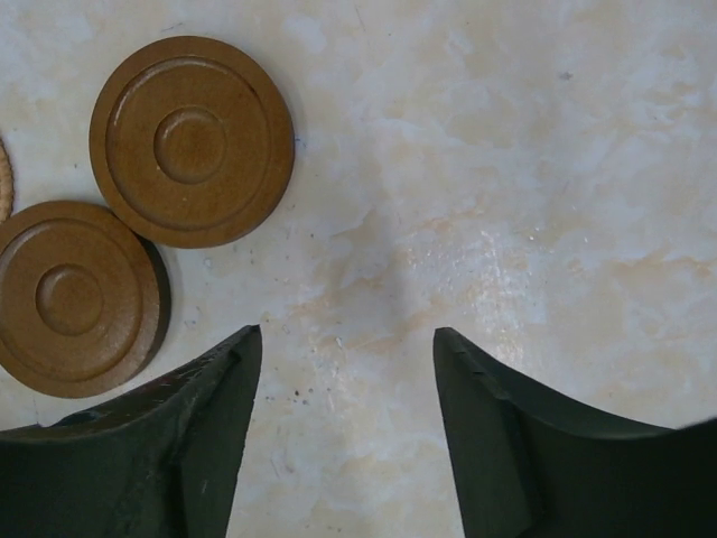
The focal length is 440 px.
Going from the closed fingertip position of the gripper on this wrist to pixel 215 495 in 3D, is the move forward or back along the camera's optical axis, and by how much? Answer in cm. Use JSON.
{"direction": "back", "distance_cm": 4.8}

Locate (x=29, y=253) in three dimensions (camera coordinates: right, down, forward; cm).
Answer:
(-18.1, -1.0, 23.9)

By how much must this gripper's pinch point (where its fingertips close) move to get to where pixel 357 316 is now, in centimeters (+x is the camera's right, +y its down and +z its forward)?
(0.3, 0.3, 8.8)

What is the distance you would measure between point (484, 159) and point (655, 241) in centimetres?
9.7

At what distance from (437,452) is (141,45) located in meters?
0.273

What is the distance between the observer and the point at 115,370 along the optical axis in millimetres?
242

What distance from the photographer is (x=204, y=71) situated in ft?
0.737

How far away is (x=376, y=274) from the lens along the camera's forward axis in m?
0.234

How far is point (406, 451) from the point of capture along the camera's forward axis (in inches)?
9.45

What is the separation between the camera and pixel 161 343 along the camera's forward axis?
247 millimetres

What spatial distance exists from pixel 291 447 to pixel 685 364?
21.4 centimetres

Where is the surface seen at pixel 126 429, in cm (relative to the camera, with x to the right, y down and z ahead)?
(-3.5, 2.4, 6.5)

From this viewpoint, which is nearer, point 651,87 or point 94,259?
point 651,87

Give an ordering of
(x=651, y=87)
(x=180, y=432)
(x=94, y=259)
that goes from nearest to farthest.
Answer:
(x=180, y=432) < (x=651, y=87) < (x=94, y=259)

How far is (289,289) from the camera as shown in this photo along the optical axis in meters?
0.239

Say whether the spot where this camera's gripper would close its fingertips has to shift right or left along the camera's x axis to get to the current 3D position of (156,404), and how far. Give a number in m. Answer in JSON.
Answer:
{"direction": "left", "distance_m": 0.034}

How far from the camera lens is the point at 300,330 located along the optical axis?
24.0 centimetres

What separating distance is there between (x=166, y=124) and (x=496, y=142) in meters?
0.173

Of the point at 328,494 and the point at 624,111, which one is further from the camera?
the point at 328,494

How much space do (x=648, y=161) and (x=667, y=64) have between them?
0.048 metres

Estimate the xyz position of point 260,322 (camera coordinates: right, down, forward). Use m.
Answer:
(-0.054, 0.027, 0.241)

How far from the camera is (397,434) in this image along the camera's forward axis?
0.787 ft

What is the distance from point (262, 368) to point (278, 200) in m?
0.092

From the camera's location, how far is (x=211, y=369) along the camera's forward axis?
10.2 cm

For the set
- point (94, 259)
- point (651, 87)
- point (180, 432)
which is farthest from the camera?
point (94, 259)

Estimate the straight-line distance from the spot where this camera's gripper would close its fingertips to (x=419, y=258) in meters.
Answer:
0.094
